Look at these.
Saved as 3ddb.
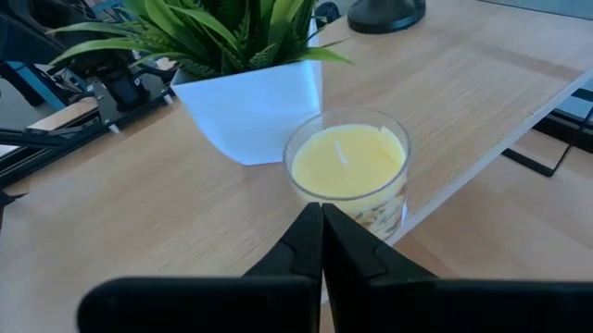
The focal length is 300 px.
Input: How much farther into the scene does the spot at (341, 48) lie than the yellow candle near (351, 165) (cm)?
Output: about 13.1 centimetres
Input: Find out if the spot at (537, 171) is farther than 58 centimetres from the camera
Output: no
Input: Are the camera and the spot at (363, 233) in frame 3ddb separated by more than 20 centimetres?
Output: no
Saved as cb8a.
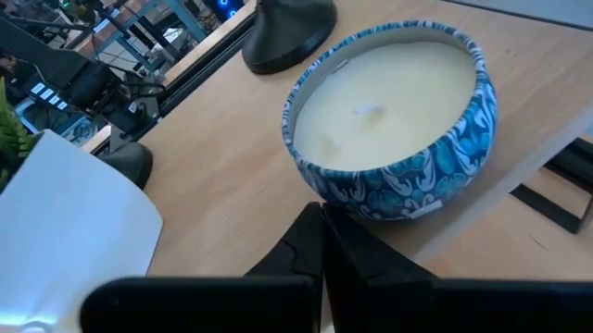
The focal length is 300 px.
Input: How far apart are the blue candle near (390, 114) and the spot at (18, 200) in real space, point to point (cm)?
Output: about 12.6 centimetres
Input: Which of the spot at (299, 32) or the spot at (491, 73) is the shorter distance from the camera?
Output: the spot at (491, 73)
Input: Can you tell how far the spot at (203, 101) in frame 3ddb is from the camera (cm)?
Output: about 14.2 centimetres
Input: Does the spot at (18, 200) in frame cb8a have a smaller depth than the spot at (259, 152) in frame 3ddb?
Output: yes
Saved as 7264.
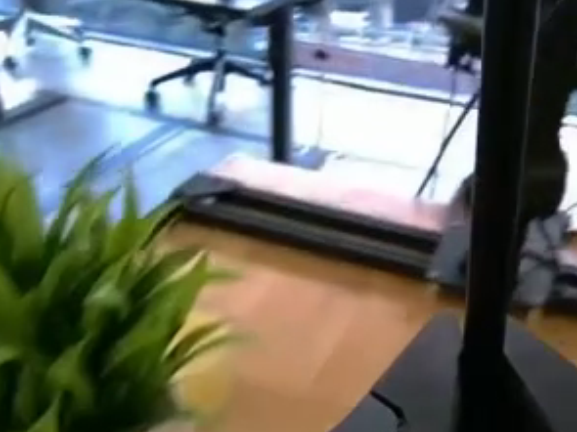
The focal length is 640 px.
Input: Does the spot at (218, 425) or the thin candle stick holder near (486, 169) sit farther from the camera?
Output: the spot at (218, 425)
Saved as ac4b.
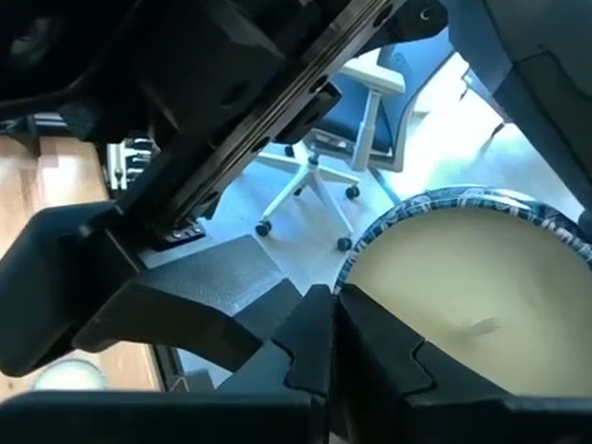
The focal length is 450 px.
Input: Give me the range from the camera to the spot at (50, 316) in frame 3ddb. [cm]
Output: about 15.3 centimetres
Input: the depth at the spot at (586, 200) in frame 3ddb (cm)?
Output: about 26.8 centimetres
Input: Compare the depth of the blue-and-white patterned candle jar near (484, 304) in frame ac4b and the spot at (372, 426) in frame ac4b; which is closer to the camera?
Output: the spot at (372, 426) in frame ac4b
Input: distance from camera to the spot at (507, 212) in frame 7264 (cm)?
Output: about 7.5 centimetres
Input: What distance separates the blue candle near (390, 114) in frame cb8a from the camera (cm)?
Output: about 9.3 centimetres
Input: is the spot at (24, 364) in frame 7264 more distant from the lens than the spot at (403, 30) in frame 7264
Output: no
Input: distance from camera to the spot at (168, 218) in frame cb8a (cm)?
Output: about 16.3 centimetres
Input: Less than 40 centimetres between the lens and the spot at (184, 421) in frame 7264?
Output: yes
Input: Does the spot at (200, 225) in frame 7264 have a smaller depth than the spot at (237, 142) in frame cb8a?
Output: no
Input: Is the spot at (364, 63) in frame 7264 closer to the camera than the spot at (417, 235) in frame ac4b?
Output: no
